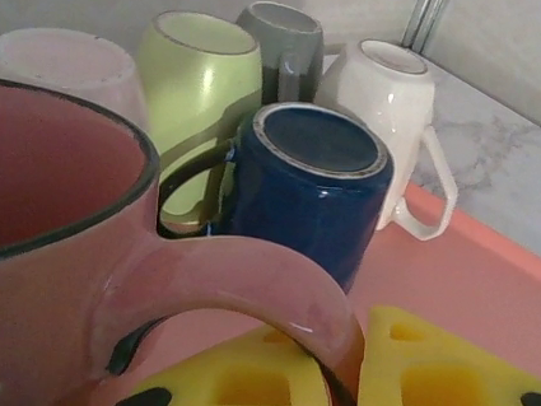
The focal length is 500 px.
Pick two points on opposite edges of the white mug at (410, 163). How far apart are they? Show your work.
Actual size ≈ 13.2 cm
Endpoints: (351, 43), (443, 229)
Size in pixels = √((443 − 351)² + (229 − 43)²) = 208 px
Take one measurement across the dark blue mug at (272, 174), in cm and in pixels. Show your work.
Actual size ≈ 9.1 cm
Endpoints: (210, 150), (377, 216)
Size in pixels = √((377 − 210)² + (216 − 150)²) = 180 px
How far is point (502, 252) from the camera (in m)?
0.370
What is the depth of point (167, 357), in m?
0.222
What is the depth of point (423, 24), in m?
0.789
